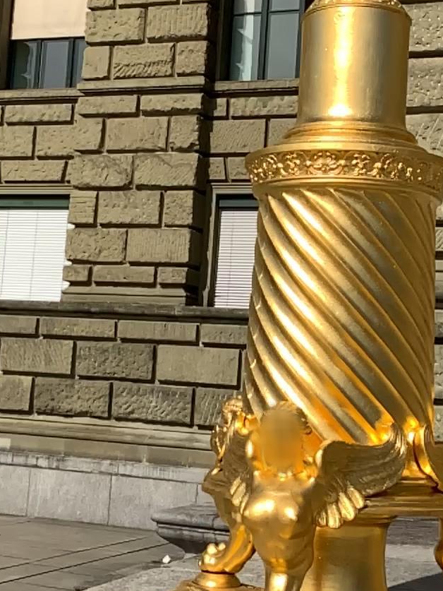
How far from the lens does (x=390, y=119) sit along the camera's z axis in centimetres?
222

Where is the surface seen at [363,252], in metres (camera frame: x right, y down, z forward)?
(0.27, -0.08, 2.16)

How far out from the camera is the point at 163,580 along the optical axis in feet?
8.95

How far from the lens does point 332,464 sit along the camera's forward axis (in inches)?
79.8

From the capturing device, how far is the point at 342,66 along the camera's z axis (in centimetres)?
220

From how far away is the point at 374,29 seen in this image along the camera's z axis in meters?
2.19

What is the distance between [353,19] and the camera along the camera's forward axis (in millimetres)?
2185

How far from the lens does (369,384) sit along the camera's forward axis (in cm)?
214

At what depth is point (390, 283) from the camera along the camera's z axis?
218cm

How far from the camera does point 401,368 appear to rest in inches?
85.7
